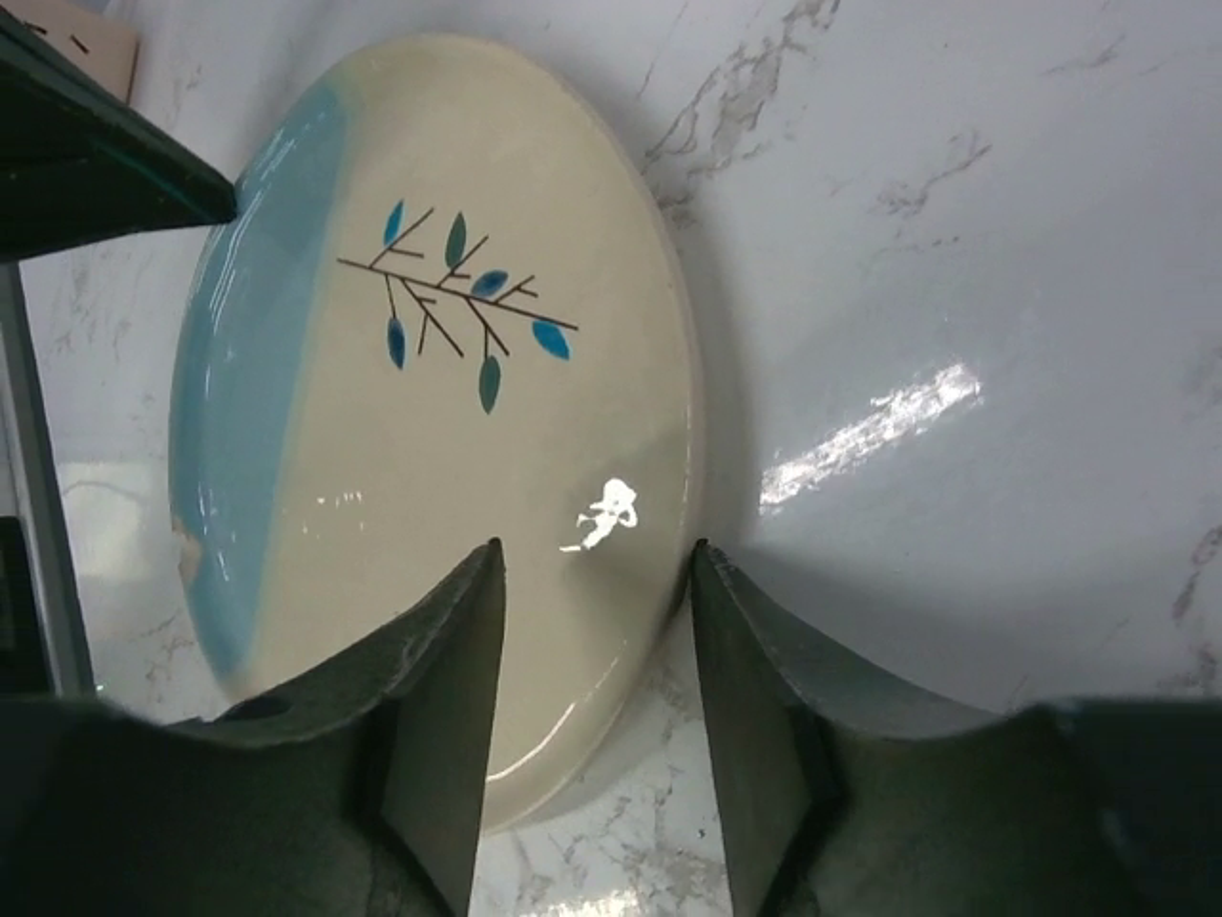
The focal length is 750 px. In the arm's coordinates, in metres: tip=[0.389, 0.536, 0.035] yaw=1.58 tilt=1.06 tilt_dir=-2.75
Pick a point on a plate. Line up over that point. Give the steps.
Plate: at (434, 348)
Spot straight below the gripper: (622, 561)
Gap right in the picture ≈ -0.057 m
Gap up in the picture ≈ 0.053 m
Picture right, in the arm's axes = (cos(yaw), sin(yaw)) = (cos(1.58), sin(1.58)) = (-0.009, 1.000)
Picture up, in the arm's axes = (-sin(yaw), cos(yaw)) = (-1.000, -0.009)
Move = gap right × picture right + gap up × picture up = -0.057 × (-0.009, 1.000) + 0.053 × (-1.000, -0.009) = (-0.052, -0.057) m
New position = tip + move = (0.389, 0.536) + (-0.052, -0.057) = (0.337, 0.479) m
Distance to move = √((-0.052)² + (-0.057)²) = 0.077 m
Lined up already (within 0.02 m)? 0.077 ≥ 0.02, so no
